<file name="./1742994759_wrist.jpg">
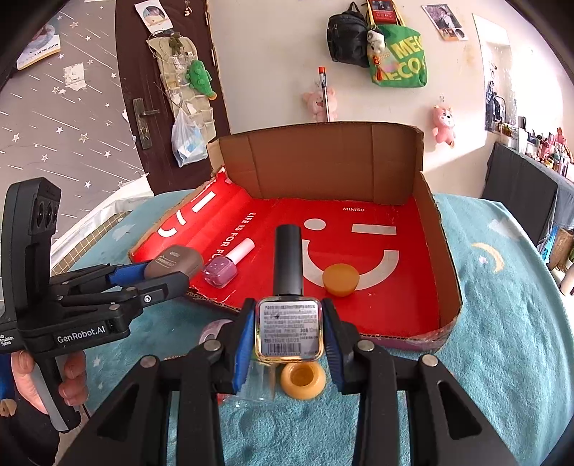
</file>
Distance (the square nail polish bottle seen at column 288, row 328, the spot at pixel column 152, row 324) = 20.8 cm
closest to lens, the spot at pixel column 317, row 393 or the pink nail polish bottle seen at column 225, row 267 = the spot at pixel column 317, row 393
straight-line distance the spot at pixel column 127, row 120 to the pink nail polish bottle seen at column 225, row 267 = 85.9 cm
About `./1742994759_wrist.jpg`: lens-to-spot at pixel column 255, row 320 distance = 10.8 cm
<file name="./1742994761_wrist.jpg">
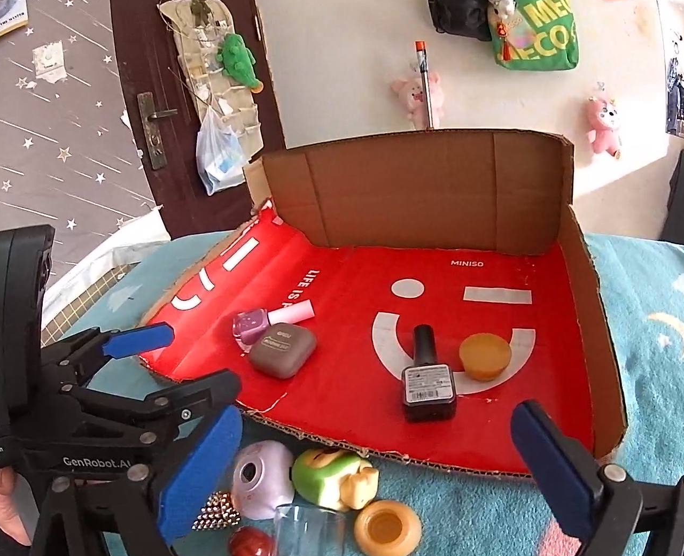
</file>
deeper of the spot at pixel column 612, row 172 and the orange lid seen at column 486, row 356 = the spot at pixel column 612, row 172
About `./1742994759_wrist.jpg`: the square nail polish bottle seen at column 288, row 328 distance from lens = 10.6 cm
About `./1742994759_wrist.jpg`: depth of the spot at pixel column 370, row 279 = 22.9 cm
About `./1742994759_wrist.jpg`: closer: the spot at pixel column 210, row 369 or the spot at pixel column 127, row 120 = the spot at pixel column 210, row 369
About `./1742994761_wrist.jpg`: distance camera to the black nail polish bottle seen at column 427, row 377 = 19.9 cm
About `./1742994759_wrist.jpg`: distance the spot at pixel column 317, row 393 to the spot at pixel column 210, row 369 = 11.3 cm
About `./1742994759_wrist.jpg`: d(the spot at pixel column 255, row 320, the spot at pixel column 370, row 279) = 16.2 cm
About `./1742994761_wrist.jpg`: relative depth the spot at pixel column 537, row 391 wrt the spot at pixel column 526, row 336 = -4.6 cm
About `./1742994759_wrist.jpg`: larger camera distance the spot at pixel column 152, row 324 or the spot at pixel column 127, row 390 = the spot at pixel column 152, row 324
